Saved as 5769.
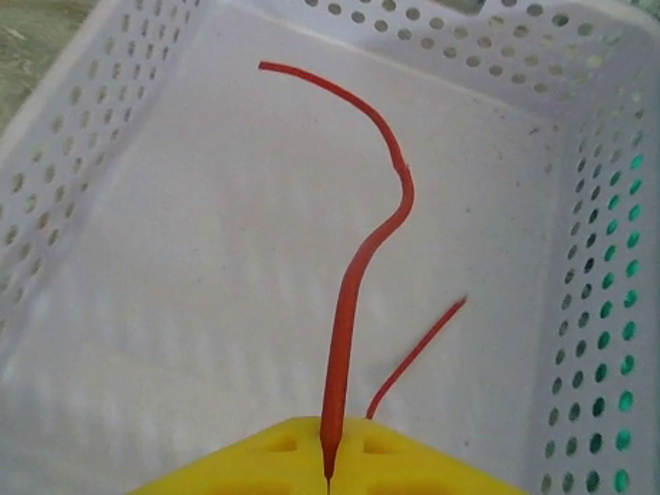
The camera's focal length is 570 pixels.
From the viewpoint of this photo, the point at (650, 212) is twenty-four centimetres away.
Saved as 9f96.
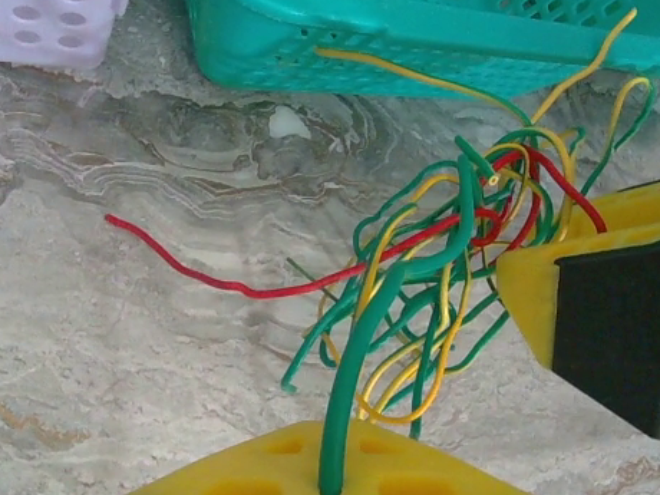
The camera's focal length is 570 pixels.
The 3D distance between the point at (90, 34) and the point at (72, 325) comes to eleven centimetres.
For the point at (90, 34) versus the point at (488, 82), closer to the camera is the point at (90, 34).
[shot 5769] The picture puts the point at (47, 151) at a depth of twenty-two centimetres.
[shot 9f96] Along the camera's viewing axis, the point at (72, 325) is twenty-one centimetres out.
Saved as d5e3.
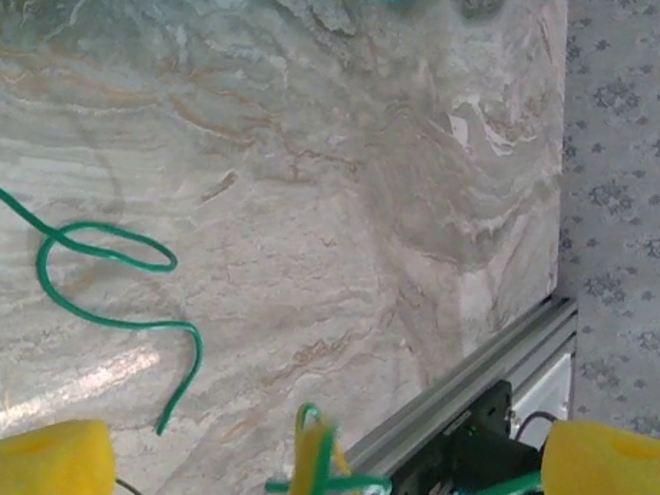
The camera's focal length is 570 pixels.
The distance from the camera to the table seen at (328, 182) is thirty-three centimetres.
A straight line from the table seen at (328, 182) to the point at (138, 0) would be fifteen centimetres long.
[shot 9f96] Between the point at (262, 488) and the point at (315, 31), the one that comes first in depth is the point at (262, 488).
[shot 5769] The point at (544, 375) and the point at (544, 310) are four centimetres apart.
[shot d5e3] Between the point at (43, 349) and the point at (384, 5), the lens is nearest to the point at (43, 349).
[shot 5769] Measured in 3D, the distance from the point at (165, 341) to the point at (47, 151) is ten centimetres.
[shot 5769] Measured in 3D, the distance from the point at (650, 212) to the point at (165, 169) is twenty-three centimetres.
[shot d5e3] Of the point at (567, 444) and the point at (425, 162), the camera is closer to the point at (567, 444).
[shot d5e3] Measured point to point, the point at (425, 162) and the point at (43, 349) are twenty-eight centimetres apart.
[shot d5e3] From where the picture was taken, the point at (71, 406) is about twenty-three centimetres away.
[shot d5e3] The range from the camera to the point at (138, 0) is twenty-three centimetres.
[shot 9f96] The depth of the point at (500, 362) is twenty-nine centimetres.
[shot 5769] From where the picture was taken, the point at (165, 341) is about twenty-five centimetres away.
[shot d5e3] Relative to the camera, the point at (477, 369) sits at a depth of fifty-three centimetres.
